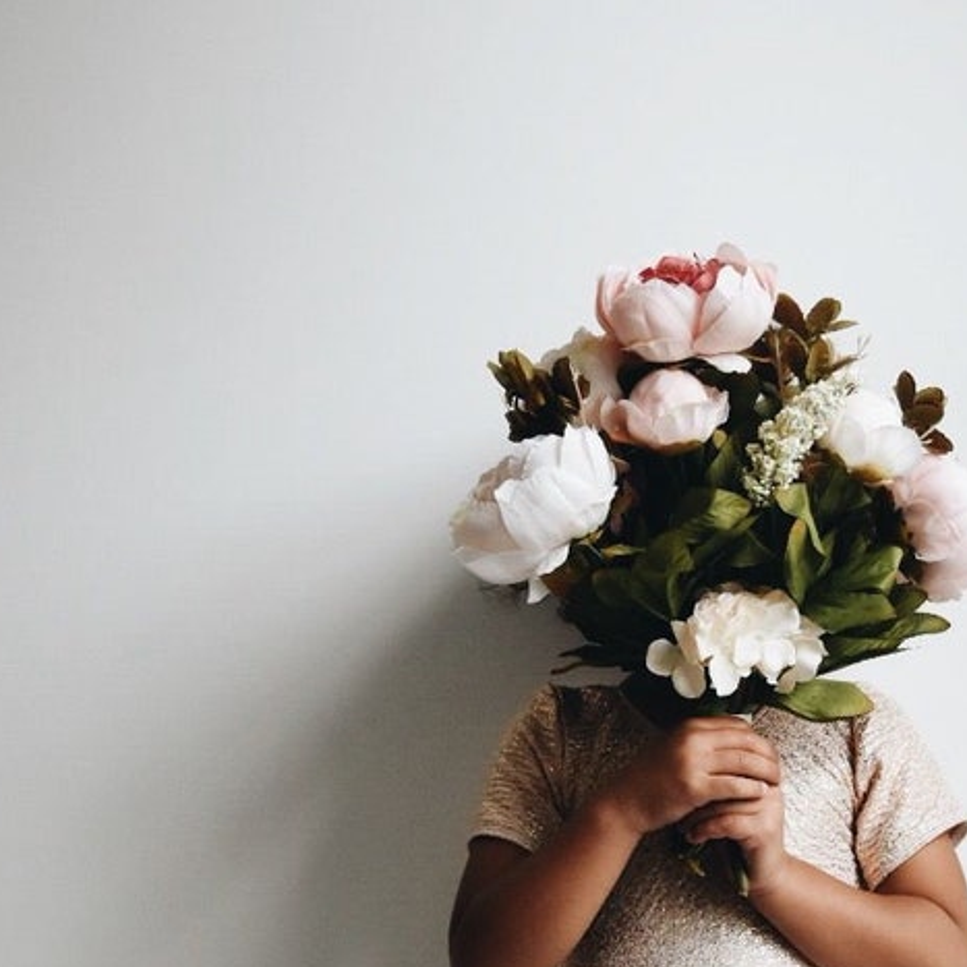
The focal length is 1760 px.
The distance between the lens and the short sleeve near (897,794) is 1.08 meters.
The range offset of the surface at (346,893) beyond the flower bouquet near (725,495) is 0.30 meters.
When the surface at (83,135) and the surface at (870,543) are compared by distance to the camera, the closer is the surface at (870,543).
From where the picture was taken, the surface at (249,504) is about 1.28 meters away.
